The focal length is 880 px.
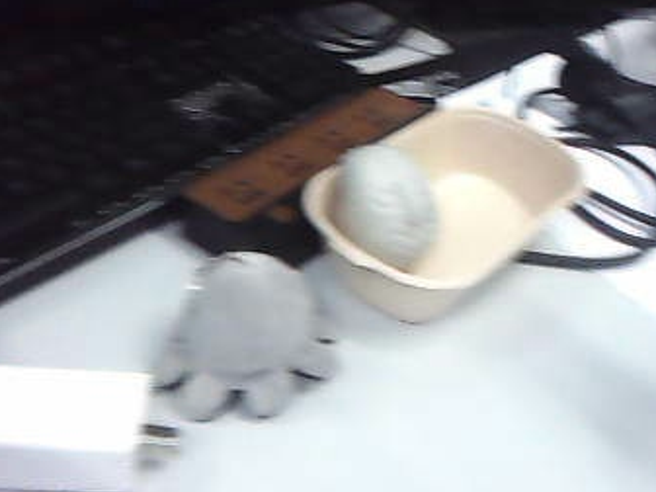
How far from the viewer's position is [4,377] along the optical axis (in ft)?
1.299

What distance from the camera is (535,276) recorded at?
0.553 m

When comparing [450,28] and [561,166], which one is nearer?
[561,166]

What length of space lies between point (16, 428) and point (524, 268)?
0.312 metres

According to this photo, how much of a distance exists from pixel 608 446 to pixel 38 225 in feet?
1.023

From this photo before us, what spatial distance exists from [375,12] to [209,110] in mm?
323

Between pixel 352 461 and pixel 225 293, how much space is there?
98 mm

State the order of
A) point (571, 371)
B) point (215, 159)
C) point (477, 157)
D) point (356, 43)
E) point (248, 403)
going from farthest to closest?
point (356, 43) > point (477, 157) > point (215, 159) > point (571, 371) > point (248, 403)

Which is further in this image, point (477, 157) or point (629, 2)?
point (629, 2)

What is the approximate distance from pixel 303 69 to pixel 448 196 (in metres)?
0.141

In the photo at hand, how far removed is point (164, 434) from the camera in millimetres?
400

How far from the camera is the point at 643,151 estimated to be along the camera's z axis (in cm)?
70.1

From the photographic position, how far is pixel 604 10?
2.879 ft

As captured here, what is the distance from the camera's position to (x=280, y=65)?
24.90 inches

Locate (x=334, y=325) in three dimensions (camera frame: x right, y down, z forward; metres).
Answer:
(0.004, 0.044, 0.494)

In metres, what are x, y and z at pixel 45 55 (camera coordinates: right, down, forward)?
(-0.175, -0.120, 0.581)

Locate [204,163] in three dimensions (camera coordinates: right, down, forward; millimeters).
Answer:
(-74, -50, 549)

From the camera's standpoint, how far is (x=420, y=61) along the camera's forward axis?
0.775 meters

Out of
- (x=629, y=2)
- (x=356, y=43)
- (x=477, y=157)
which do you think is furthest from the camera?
(x=629, y=2)

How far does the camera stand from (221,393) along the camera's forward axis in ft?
1.402

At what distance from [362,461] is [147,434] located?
0.097 metres

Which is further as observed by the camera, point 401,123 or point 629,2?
point 629,2

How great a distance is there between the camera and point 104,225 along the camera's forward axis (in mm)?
500
